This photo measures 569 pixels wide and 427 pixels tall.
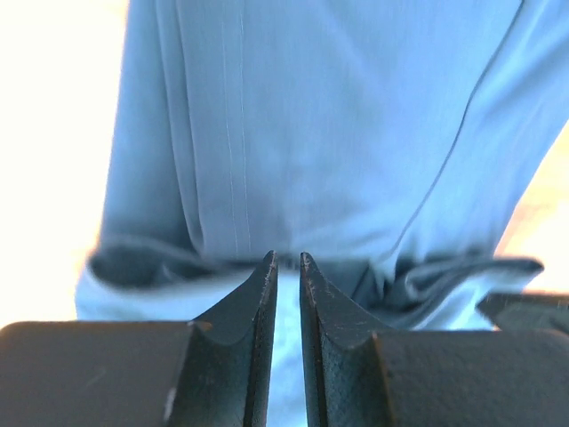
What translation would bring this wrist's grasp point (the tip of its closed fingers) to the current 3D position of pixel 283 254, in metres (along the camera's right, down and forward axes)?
(-0.002, -0.002, 0.020)

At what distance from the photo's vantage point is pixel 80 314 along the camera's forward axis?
0.523ft

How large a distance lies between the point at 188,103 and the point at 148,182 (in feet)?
0.12

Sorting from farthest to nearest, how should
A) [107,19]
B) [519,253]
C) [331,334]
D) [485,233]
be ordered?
[519,253] > [485,233] > [107,19] > [331,334]

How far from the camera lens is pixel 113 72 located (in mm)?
125

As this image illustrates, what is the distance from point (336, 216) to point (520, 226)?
177 millimetres

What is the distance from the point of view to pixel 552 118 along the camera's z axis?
201 mm

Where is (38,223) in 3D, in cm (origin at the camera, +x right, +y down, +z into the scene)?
(-10.2, 0.3, 13.9)

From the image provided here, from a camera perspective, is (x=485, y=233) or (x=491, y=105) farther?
(x=485, y=233)

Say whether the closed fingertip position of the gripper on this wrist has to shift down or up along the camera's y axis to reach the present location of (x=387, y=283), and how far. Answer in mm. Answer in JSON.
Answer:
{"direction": "down", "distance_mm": 20}

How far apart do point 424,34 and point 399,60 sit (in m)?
0.01

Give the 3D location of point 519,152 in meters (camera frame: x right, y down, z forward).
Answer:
(0.136, -0.038, 0.203)

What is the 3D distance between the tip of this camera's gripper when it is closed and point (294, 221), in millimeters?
23

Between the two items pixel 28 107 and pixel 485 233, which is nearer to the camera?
pixel 28 107

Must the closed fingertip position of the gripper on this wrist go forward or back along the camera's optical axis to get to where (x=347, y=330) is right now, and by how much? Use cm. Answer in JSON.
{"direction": "back", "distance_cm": 7.8}

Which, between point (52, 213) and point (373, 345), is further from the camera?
point (52, 213)

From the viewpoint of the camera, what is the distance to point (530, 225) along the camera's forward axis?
26.5cm

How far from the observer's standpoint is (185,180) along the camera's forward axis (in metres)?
0.15

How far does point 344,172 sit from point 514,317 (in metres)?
0.13

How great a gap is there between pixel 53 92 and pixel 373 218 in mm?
147

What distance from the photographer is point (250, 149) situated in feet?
0.48

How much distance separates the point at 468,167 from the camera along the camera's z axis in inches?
7.48

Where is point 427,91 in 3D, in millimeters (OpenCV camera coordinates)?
(64, -59, 162)

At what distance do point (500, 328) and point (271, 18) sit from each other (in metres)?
0.20

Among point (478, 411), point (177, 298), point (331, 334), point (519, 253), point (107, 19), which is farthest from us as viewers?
point (519, 253)

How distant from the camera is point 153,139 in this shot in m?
0.14

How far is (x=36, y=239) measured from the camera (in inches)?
5.55
